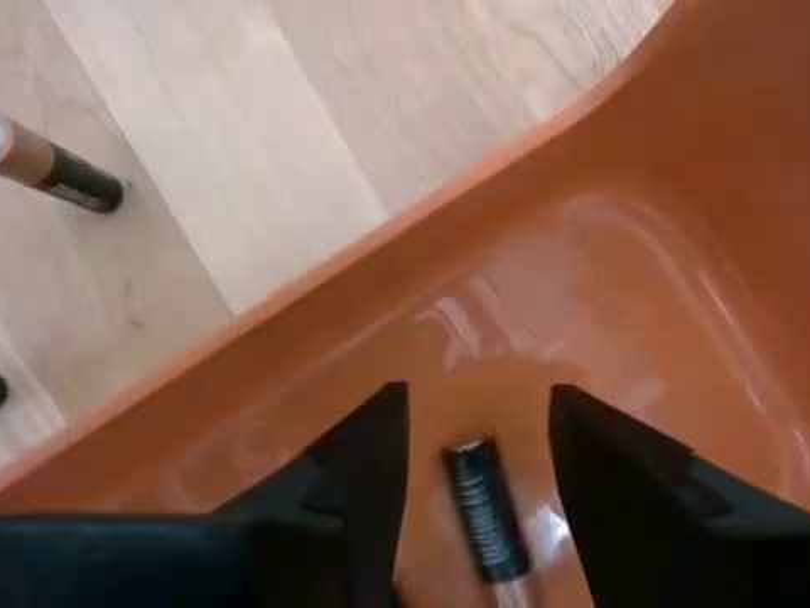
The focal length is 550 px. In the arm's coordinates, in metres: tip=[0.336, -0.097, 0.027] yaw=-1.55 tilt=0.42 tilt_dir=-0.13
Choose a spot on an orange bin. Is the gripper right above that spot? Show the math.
Orange bin: at (662, 260)
Where the gripper would land: (470, 387)
Offset right in the image ~ 0.049 m
Offset up in the image ~ 0.031 m
Image right, in the arm's axes = (cos(yaw), sin(yaw)) = (cos(-1.55), sin(-1.55)) = (0.021, -1.000)
Image up, in the arm's axes = (-sin(yaw), cos(yaw)) = (1.000, 0.021)
Move = offset right * image right + offset up * image up = 0.049 * (0.021, -1.000) + 0.031 * (1.000, 0.021) = (0.032, -0.048) m
Target = tip + move = (0.336, -0.097) + (0.032, -0.048) = (0.368, -0.145) m
Length of the move = sqrt(0.032**2 + (-0.048)**2) = 0.058 m
Lined up (within 0.02 m)? 0.058 >= 0.02, so no
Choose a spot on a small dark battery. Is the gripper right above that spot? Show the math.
Small dark battery: at (480, 492)
Where the gripper would land: (470, 387)
Offset right in the image ~ 0.002 m
Offset up in the image ~ -0.024 m
Image right, in the arm's axes = (cos(yaw), sin(yaw)) = (cos(-1.55), sin(-1.55)) = (0.021, -1.000)
Image up, in the arm's axes = (-sin(yaw), cos(yaw)) = (1.000, 0.021)
Move = offset right * image right + offset up * image up = 0.002 * (0.021, -1.000) + (-0.024) * (1.000, 0.021) = (-0.024, -0.003) m
Target = tip + move = (0.336, -0.097) + (-0.024, -0.003) = (0.312, -0.100) m
Length of the move = sqrt((-0.024)**2 + (-0.003)**2) = 0.024 m
Lined up (within 0.02 m)? 0.024 >= 0.02, so no
